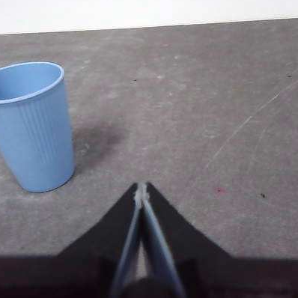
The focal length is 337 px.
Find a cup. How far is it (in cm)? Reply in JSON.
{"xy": [28, 127], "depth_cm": 26.6}
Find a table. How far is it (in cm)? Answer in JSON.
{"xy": [257, 135], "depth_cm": 36.3}
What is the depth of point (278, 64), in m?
0.507
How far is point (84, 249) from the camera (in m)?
0.081
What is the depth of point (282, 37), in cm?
59.9
